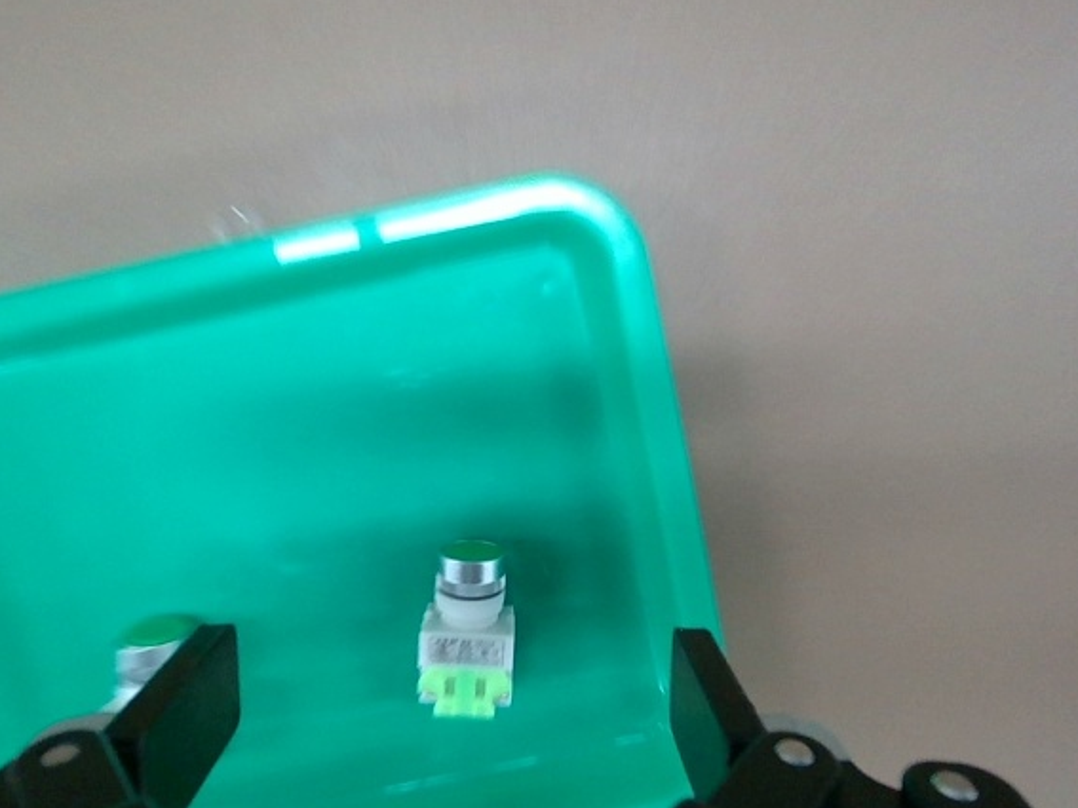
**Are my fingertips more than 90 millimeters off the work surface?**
yes

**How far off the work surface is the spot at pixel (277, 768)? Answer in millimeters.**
It's 0 millimeters up.

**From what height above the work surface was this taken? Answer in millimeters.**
The camera is at 301 millimeters.

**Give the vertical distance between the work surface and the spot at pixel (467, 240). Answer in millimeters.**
Its height is 16 millimeters.

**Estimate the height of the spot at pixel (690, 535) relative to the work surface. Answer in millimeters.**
It's 29 millimeters up.

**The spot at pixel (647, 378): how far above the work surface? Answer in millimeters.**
It's 28 millimeters up.

